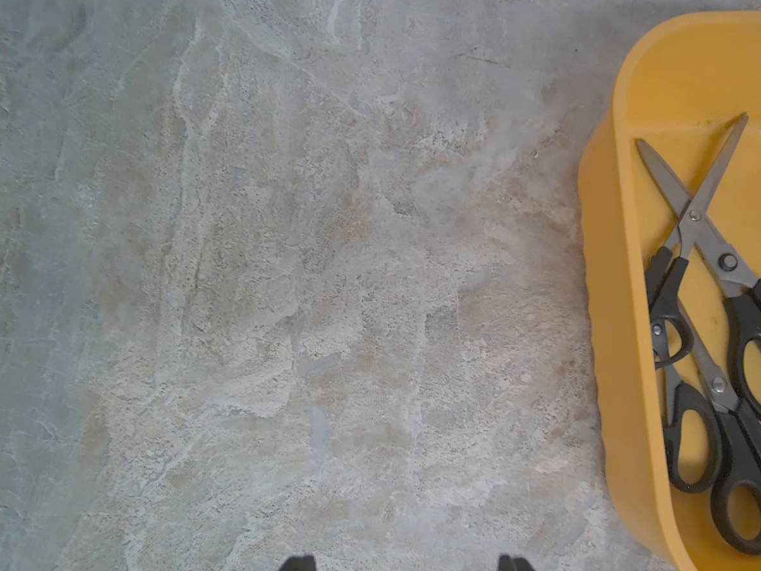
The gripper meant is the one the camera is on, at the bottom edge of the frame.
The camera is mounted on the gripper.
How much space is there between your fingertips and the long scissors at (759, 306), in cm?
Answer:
Around 24 cm to the long scissors at (759, 306).
